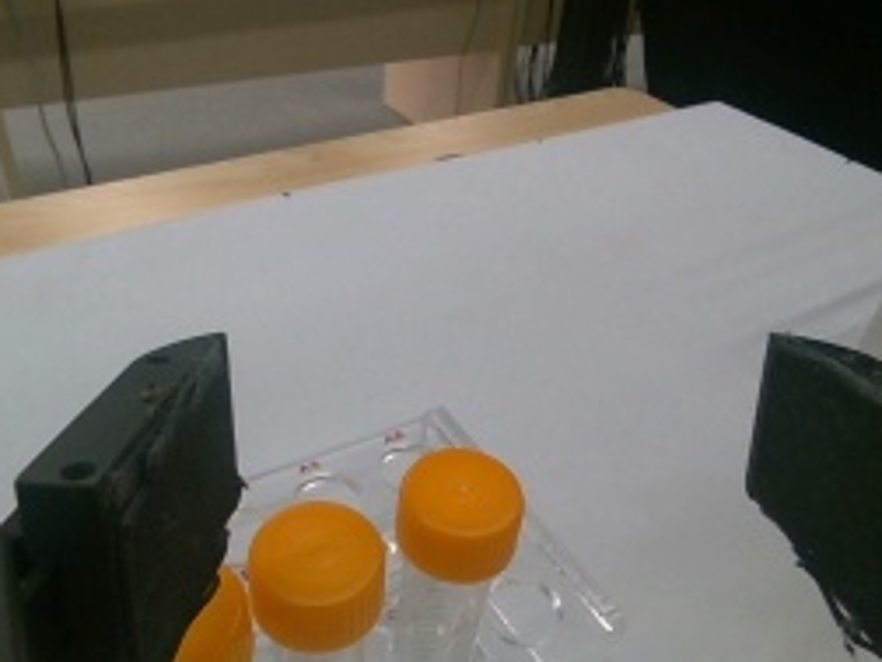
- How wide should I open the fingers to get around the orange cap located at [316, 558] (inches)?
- approx. 0.8 in
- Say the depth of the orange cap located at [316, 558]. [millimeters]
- approx. 113 mm
